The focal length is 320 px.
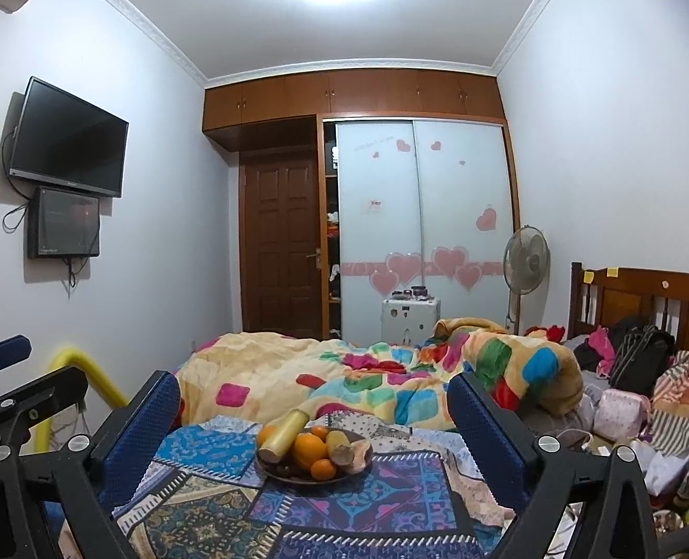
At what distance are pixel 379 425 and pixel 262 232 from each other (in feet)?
8.636

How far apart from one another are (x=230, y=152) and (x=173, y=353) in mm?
2089

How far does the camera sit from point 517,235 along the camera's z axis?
1785mm

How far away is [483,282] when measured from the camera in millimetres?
2282

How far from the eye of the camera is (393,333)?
2.013 m

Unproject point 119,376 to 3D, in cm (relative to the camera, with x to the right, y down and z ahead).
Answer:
(-119.9, 52.5, 136.0)

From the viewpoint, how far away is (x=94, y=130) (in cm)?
106.2

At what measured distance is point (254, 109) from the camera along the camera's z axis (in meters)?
2.332

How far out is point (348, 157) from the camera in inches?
92.99

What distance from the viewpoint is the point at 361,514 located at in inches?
13.56

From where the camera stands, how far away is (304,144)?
9.528ft

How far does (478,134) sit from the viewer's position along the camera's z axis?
224.3cm

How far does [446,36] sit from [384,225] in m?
1.599

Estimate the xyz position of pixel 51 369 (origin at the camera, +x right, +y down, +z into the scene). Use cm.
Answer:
(-121.8, 37.7, 88.8)

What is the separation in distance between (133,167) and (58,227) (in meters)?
0.746

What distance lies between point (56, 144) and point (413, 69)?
254.4cm

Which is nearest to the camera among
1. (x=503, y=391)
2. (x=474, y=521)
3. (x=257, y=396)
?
(x=474, y=521)

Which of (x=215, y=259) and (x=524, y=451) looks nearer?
(x=524, y=451)

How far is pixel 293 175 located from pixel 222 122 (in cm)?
86.7

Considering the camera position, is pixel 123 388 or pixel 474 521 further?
pixel 123 388

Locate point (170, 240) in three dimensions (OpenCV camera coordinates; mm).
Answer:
(-1188, -278, 1965)

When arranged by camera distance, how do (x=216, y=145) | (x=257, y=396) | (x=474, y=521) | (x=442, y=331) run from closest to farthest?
(x=474, y=521) < (x=257, y=396) < (x=442, y=331) < (x=216, y=145)
